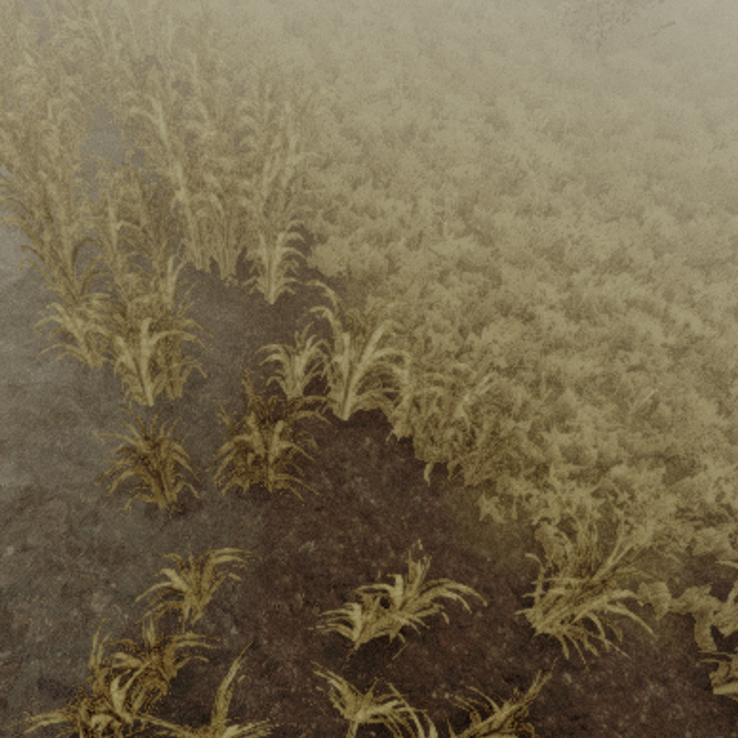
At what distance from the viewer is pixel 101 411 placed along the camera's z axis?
21.0ft

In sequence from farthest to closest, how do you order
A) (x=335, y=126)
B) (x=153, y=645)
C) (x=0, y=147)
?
1. (x=335, y=126)
2. (x=0, y=147)
3. (x=153, y=645)

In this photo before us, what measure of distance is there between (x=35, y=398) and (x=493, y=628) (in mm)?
5084

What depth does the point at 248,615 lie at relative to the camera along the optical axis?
18.1 feet

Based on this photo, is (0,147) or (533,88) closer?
(0,147)

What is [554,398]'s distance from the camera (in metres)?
7.27

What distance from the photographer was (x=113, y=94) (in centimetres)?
845

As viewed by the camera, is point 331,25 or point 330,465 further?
point 331,25

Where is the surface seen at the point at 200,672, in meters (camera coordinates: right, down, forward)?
(-1.38, 2.45, 5.22)

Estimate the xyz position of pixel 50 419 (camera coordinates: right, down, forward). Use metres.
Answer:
(-3.27, 0.49, 6.29)

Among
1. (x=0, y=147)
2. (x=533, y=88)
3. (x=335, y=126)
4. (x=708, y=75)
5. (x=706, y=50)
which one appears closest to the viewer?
(x=0, y=147)

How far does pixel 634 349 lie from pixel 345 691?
551 cm

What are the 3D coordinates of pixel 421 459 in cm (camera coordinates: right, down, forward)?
(55, 92, 656)

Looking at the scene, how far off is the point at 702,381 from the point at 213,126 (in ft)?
22.2

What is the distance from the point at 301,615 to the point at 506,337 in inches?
143

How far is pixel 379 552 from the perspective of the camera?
596cm

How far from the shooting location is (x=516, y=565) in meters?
6.07

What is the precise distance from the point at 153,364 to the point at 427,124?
254 inches

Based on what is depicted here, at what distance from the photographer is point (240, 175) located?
6.74 meters

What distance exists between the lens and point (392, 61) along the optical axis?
11.4m

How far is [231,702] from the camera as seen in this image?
513 centimetres

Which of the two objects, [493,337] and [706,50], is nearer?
[493,337]

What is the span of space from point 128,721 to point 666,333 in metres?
7.21
